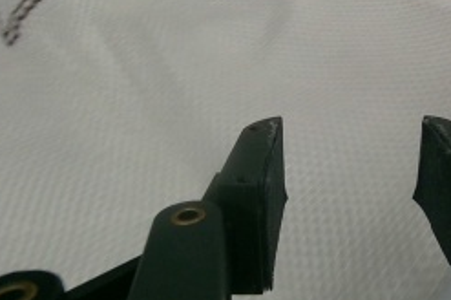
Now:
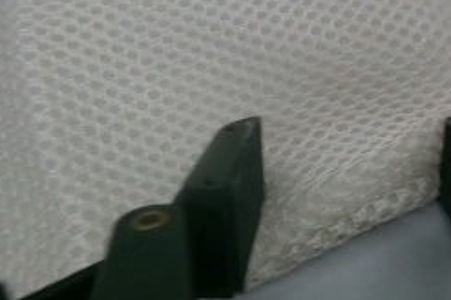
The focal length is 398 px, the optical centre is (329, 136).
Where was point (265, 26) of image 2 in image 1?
hidden
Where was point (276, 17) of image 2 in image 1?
hidden
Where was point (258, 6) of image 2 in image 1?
hidden
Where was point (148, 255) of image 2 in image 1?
on the gripper
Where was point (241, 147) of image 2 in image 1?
on the gripper
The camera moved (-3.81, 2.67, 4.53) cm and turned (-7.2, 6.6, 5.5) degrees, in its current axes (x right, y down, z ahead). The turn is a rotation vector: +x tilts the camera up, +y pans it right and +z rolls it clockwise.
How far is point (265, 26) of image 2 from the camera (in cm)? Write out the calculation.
Match in image 1: hidden, so can't triangulate
Estimated depth ≈ 12.5 cm
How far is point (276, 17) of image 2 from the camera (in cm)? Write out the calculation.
Match in image 1: hidden, so can't triangulate
Estimated depth ≈ 12.6 cm
